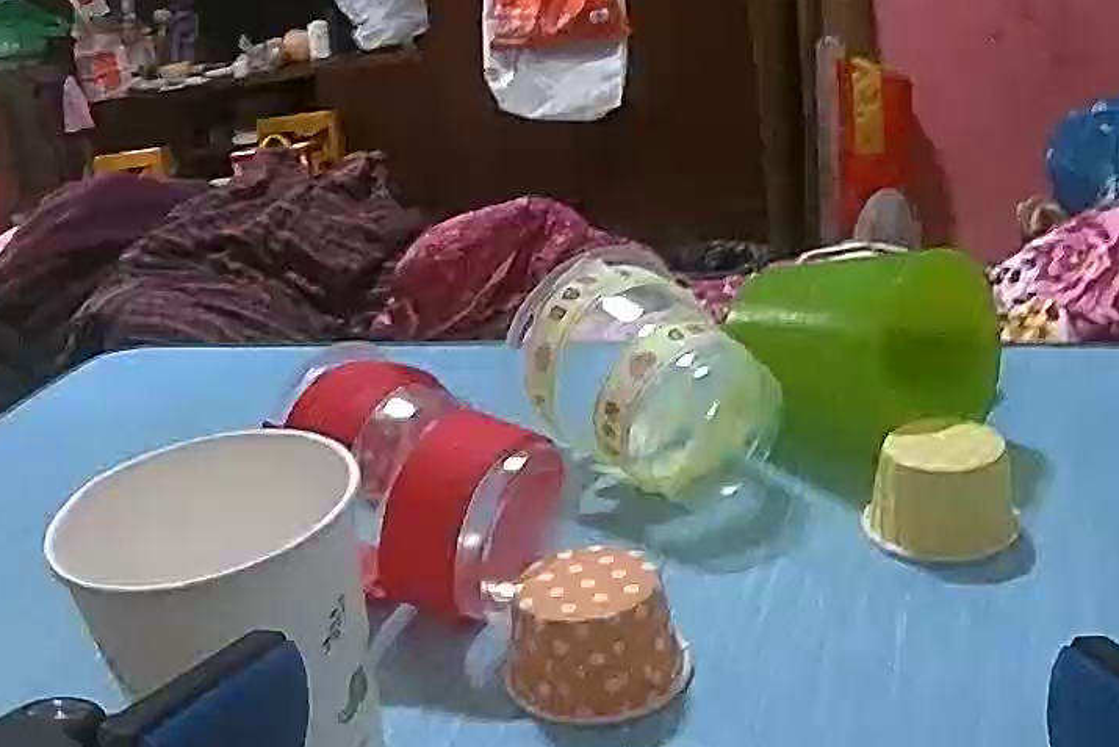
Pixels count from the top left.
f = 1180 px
Q: If the items were listed from top to bottom as they appear in the image, would the orange dotted cup seen at [595, 639] come after the green cup seen at [872, 343]?
A: yes
Q: If this photo were mirrored horizontally, would the green cup seen at [872, 343] appear to the right or left of the orange dotted cup seen at [595, 639]?
A: left
Q: With x increasing rightward in the image, would sorting the list [the orange dotted cup seen at [595, 639], the green cup seen at [872, 343]] by descending x leave it unchanged?
A: no
